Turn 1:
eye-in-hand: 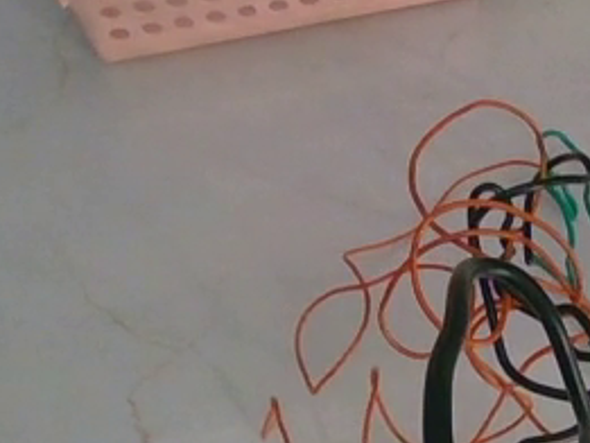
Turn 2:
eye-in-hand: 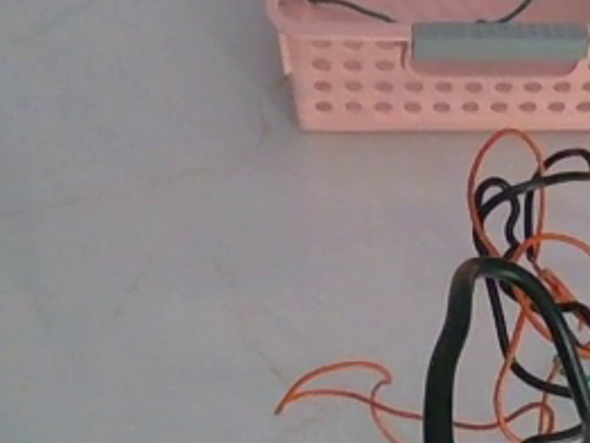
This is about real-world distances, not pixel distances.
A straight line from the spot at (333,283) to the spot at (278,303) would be 26 millimetres long.
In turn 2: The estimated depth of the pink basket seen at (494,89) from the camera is 421 millimetres.
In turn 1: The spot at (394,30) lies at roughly 433 millimetres from the camera.
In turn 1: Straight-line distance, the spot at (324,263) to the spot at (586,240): 112 millimetres.
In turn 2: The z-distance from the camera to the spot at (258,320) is 404 millimetres.
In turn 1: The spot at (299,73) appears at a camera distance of 427 millimetres.
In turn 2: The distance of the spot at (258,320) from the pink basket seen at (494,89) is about 156 millimetres.
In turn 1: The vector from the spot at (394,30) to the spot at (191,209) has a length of 133 millimetres.
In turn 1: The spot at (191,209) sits 398 millimetres from the camera.
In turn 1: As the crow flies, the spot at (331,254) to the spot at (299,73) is 97 millimetres.
